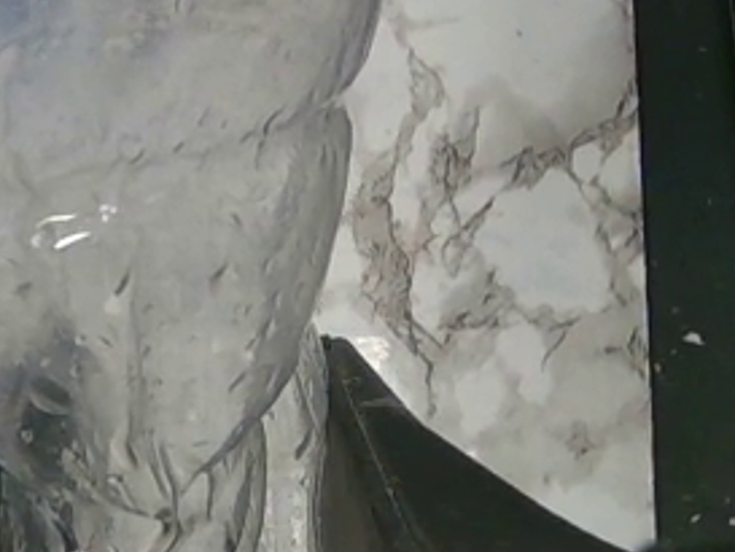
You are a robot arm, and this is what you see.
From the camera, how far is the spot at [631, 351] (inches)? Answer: The depth is 12.6 inches.
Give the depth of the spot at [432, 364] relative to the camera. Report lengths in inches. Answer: It's roughly 12.8 inches from the lens.
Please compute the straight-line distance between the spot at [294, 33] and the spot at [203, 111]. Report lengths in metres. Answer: Approximately 0.010 metres.
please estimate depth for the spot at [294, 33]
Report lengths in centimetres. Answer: It's 8.5 centimetres away.
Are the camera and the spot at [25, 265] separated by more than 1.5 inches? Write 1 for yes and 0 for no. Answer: 1
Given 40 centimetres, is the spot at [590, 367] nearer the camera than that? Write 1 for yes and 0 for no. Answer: 1
